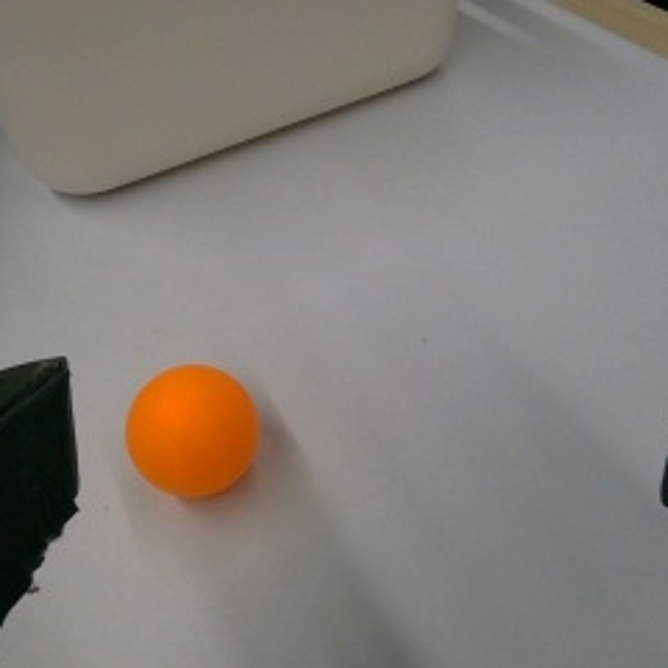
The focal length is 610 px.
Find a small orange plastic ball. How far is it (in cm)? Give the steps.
Location: (193, 430)
Edges: (126, 432), (260, 432)
Size in pixels = 260 - 126 = 134 px
Real size ≈ 3.9 cm
Depth = focal length · real size / size in pixels = 610 · 3.9 / 134 = 17.8 cm
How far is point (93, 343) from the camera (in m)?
0.238
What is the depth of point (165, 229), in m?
0.279
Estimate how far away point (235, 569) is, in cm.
18.0
